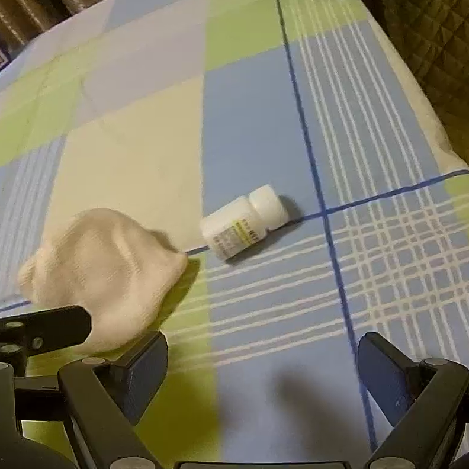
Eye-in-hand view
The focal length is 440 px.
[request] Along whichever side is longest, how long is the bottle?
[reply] Around 4.7 centimetres, longest side.
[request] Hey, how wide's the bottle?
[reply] Just about 2.7 centimetres.
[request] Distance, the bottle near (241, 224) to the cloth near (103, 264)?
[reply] About 8.3 centimetres.
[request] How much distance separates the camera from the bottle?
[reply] Estimated at 24.2 centimetres.
